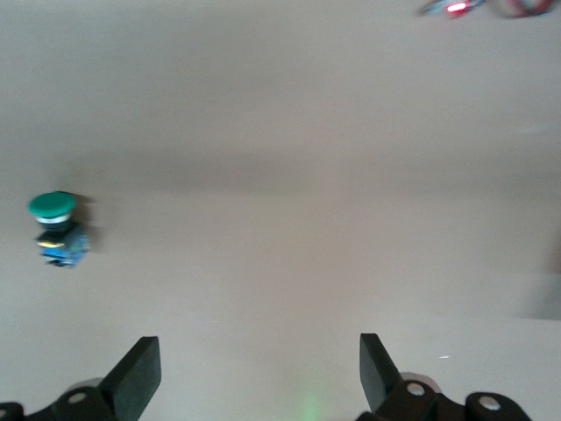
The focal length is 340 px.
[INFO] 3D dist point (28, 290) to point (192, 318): 222 mm.
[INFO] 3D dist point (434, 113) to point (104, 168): 306 mm.
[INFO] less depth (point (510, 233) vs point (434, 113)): Point (434, 113).
